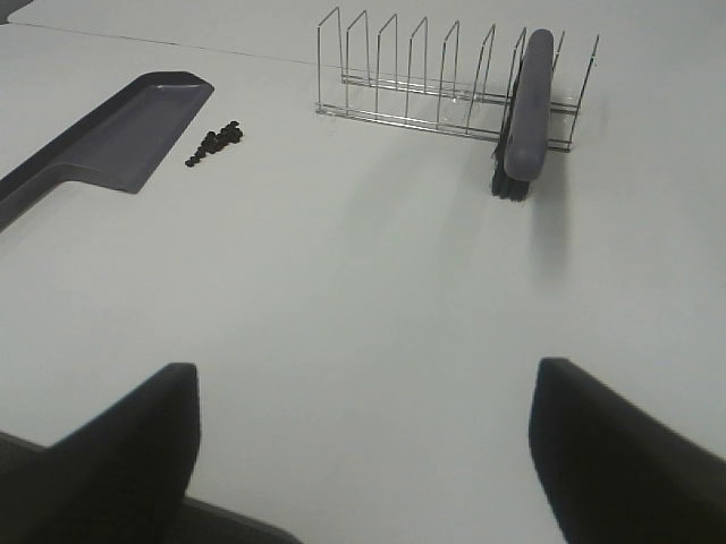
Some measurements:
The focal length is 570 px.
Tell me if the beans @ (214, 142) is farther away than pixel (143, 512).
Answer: yes
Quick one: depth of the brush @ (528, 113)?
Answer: 43.2 cm
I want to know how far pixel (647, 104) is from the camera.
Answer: 68.3 cm
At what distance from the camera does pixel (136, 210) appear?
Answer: 55.2 cm
